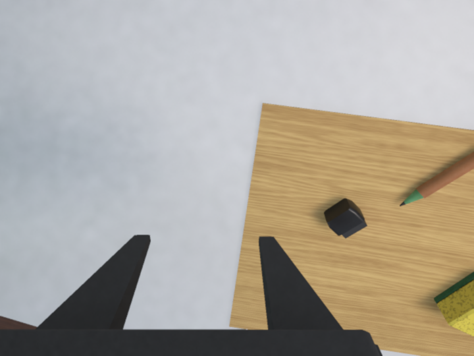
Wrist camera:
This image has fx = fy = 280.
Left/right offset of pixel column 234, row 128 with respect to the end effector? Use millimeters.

right: 16 mm

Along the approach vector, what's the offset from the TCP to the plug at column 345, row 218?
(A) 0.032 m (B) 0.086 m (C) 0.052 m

B

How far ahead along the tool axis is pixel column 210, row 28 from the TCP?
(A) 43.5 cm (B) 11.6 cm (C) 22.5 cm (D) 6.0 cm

B

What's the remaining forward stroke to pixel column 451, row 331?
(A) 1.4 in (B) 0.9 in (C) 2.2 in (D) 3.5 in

D

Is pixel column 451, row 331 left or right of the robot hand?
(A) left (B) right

B

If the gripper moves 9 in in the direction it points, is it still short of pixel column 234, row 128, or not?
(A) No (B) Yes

A

